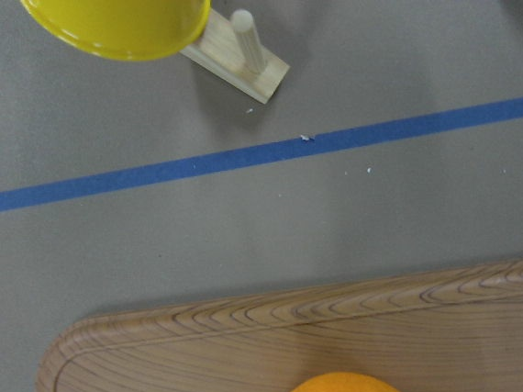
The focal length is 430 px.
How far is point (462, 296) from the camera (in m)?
0.195
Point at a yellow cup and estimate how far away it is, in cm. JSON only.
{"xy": [119, 29], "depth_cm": 15.5}
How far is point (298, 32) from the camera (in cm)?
21.9
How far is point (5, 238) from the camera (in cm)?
21.8
